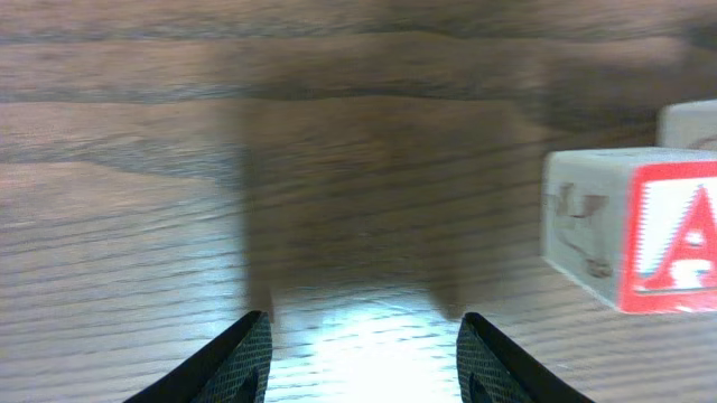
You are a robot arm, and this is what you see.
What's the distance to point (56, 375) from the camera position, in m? Close to 0.104 m.
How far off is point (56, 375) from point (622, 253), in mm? Around 148 mm.
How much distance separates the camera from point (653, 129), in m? That's 0.094 m.
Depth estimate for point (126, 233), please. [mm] Approximately 96 mm.
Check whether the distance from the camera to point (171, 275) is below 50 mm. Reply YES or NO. NO
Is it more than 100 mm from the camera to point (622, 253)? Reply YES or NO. NO
